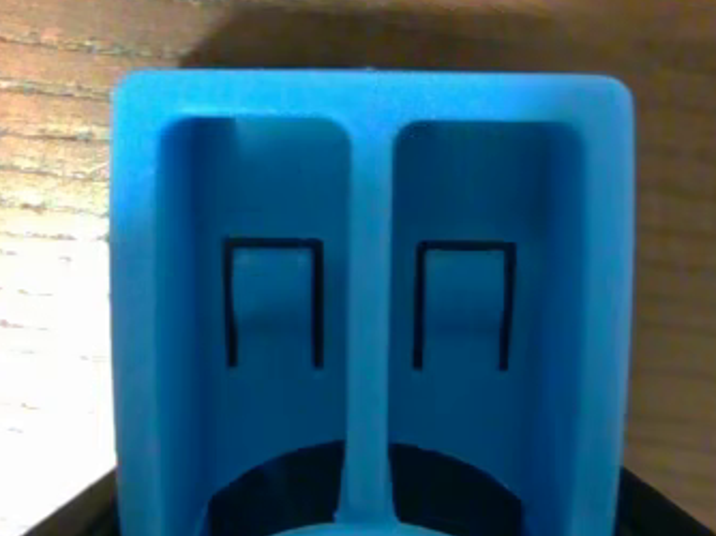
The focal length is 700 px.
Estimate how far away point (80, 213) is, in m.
0.091
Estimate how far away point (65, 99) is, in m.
0.088
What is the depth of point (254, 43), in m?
0.086
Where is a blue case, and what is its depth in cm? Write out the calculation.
Position in the image: (374, 217)
Opposite edges: (114, 351), (626, 354)
Span in the image = √((626 - 114)² + (354 - 351)²) = 512 px
Physical span ≈ 5.1 cm
Distance = focal length × physical span / span in the image = 700 × 5.1 / 512 = 7.0 cm
